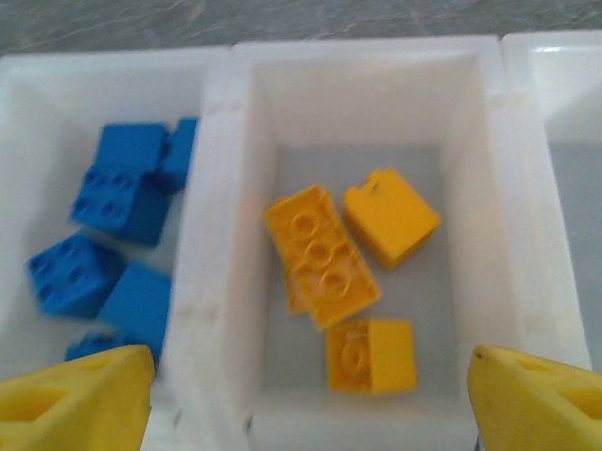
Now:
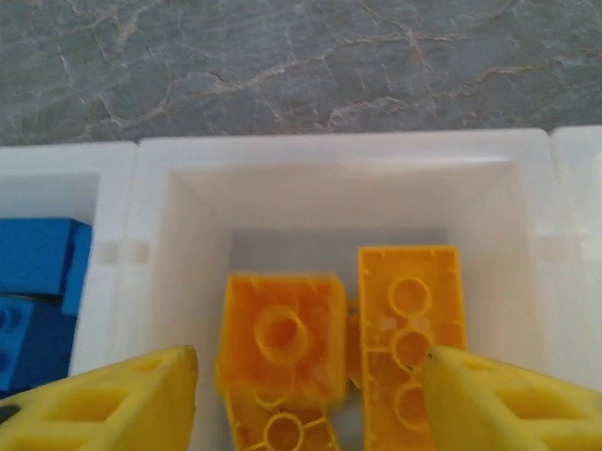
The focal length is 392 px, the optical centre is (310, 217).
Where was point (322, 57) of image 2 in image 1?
[346, 30]
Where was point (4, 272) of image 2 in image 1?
[118, 156]
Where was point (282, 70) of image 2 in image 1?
[315, 39]
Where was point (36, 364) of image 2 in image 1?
[139, 219]
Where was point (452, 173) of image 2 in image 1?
[435, 66]
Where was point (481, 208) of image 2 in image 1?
[457, 99]
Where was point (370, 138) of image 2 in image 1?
[382, 43]
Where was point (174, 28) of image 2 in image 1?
[233, 10]
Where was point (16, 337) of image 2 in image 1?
[129, 194]
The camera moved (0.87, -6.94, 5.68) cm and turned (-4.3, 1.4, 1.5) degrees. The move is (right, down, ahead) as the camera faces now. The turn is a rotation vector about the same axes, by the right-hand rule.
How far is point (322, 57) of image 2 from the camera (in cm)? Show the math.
Match in image 1: (346, 30)
Lens distortion: small
Without the rotation = (346, 30) rotated by (4.3, -1.4, -1.5) degrees = (332, -8)
Shift in y = -8 - 57 = -65 px
Pixels from centre = -8 - 217 = -225 px
Depth = (focal length × move down - pixels from centre × move ahead) / shift = (392 × (-6.94) - (-225) × 5.68) / (-65) = (-2720.48 - (-1278)) / (-65) = -1442.48 / (-65) = 22.2 cm
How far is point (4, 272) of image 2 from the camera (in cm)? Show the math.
Match in image 1: (118, 156)
Lens distortion: small
Without the rotation = (118, 156) rotated by (4.3, -1.4, -1.5) degrees = (101, 130)
Shift in y = 130 - 272 = -142 px
Pixels from centre = 130 - 217 = -87 px
Depth = (focal length × move down - pixels from centre × move ahead) / shift = (392 × (-6.94) - (-87) × 5.68) / (-142) = (-2720.48 - (-494.16)) / (-142) = -2226.32 / (-142) = 15.7 cm
